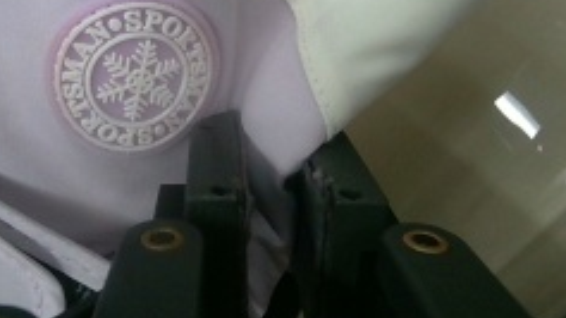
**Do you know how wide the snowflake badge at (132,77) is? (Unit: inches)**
approx. 1.1 inches

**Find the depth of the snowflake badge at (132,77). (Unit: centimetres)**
approx. 8.7 centimetres

